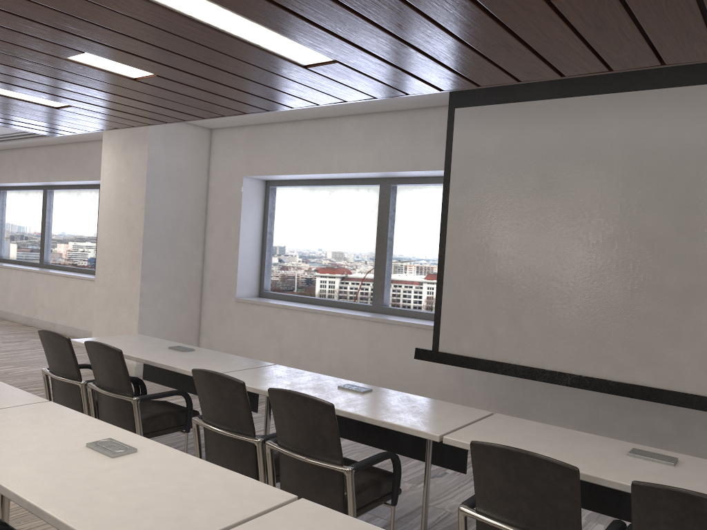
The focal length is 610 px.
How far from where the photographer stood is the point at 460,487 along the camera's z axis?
4155mm

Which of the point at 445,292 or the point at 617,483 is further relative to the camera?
the point at 445,292

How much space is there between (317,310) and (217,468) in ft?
14.2

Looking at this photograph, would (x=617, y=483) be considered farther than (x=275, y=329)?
No

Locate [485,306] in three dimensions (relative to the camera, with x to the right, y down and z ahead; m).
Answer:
(1.00, 0.31, 4.63)

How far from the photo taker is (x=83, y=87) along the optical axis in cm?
380

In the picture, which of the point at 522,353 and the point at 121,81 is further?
the point at 522,353

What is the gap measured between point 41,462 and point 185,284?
5.36 metres

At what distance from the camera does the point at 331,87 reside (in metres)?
3.44

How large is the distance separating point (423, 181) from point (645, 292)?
2667 millimetres

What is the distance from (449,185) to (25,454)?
3548 millimetres

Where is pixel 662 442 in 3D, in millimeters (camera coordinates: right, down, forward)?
(2256, 1291, 4471)

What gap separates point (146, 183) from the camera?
679cm

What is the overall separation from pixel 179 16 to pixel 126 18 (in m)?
0.25

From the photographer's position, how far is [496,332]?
4.57 m

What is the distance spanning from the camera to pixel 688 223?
383 centimetres

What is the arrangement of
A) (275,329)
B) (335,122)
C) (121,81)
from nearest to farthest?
1. (121,81)
2. (335,122)
3. (275,329)

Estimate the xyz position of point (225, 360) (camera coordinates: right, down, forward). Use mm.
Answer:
(-843, 628, 4029)

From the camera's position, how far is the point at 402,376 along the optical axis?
19.0ft

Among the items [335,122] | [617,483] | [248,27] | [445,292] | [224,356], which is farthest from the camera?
[335,122]

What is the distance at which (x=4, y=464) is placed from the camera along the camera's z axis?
201 centimetres

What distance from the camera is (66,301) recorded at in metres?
9.37

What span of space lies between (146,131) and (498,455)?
5.88 meters
